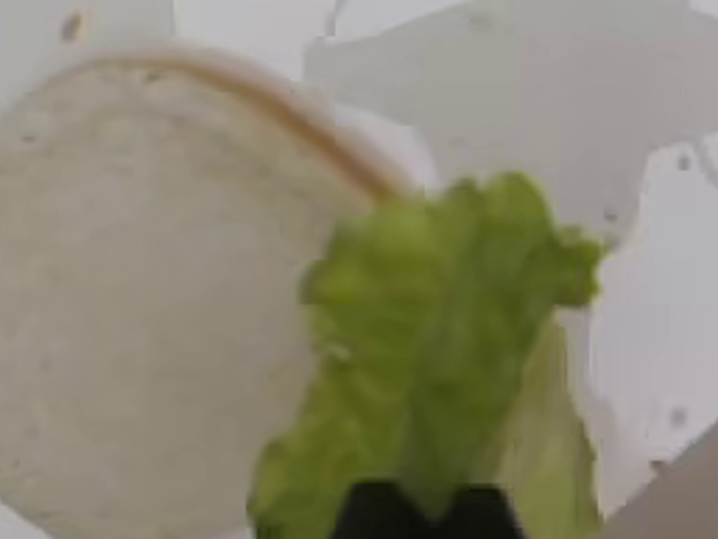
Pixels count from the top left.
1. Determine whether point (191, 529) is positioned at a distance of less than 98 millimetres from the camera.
nope
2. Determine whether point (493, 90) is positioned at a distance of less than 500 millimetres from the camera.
yep
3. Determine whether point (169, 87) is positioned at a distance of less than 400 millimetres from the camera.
yep
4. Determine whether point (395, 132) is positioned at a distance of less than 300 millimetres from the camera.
yep
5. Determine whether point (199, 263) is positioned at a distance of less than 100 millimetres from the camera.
nope
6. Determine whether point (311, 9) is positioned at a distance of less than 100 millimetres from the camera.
nope
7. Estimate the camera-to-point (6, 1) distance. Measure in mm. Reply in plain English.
The distance between the lens and point (6, 1) is 234 millimetres.
